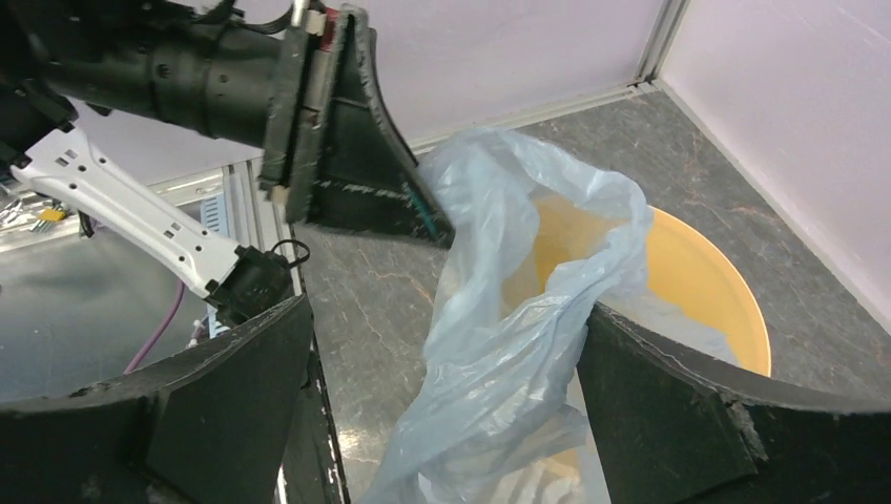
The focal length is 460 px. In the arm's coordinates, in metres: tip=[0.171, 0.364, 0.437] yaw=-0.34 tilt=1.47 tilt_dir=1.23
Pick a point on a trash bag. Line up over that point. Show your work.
Trash bag: at (487, 424)
Spot straight below the gripper: (448, 479)
Offset right in the picture ≈ 0.014 m
Offset up in the picture ≈ -0.039 m, after correcting for the viewing angle (in raw pixels, the point is above the landing spot)
Picture right, in the arm's axes = (cos(yaw), sin(yaw)) = (cos(-0.34), sin(-0.34)) = (0.943, -0.333)
Picture up, in the arm's axes = (-sin(yaw), cos(yaw)) = (0.333, 0.943)
Move = offset right × picture right + offset up × picture up = 0.014 × (0.943, -0.333) + (-0.039) × (0.333, 0.943) = (0.000, -0.041) m
Goal = tip + move = (0.171, 0.364) + (0.000, -0.041) = (0.171, 0.323) m
Distance to move = √(0.000² + (-0.041)²) = 0.041 m
Lined up already (within 0.02 m)? 0.041 ≥ 0.02, so no
